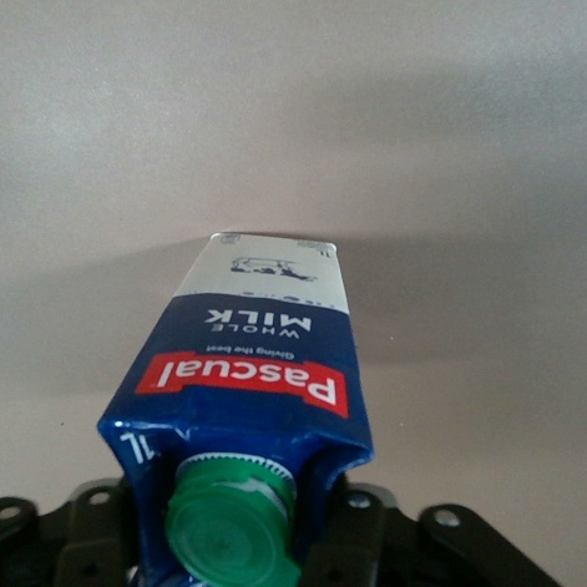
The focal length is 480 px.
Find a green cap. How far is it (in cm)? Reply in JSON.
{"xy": [231, 506], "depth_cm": 11.1}
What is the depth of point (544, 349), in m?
0.311
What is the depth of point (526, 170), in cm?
27.1
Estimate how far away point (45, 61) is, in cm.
25.6
